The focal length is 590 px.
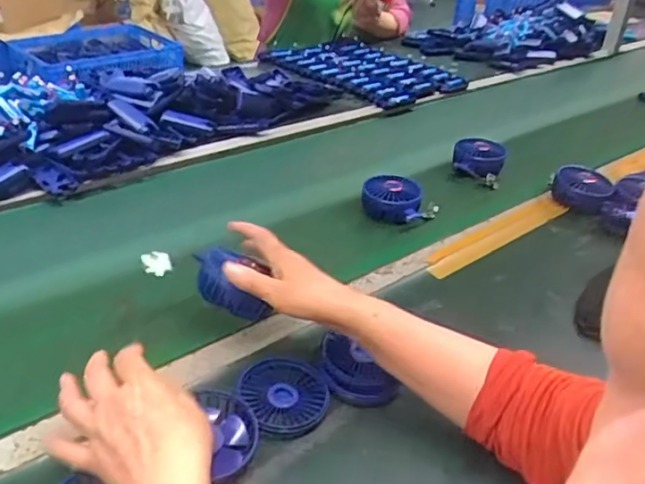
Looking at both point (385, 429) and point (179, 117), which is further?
point (179, 117)

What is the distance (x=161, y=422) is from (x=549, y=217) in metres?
0.683

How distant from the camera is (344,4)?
60.60 inches

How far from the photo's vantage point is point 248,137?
3.493 feet

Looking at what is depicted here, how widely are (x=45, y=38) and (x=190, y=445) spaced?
235.6 centimetres

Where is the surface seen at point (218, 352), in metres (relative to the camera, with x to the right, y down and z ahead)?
(-0.109, 0.115, 0.621)

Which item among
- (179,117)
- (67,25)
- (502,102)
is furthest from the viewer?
(67,25)

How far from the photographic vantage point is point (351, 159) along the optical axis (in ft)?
3.789

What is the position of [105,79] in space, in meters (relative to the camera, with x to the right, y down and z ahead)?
(-0.373, -0.281, 1.024)

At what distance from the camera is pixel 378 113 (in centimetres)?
124.6

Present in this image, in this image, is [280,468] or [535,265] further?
[535,265]

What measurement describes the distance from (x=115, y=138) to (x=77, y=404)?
0.572 m

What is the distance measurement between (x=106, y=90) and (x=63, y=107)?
0.109 m

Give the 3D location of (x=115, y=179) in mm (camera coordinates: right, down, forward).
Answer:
(-309, -93, 887)

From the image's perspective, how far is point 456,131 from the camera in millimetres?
1264

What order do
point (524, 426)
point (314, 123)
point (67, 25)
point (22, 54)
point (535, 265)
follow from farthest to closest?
point (67, 25) → point (22, 54) → point (314, 123) → point (535, 265) → point (524, 426)

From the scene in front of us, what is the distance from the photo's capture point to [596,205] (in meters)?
0.891

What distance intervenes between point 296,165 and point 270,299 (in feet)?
1.874

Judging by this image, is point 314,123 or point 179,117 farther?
point 314,123

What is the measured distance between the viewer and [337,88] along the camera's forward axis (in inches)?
50.84

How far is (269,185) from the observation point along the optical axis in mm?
1032

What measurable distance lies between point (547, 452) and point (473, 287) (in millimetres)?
294

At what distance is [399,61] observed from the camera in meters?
1.489
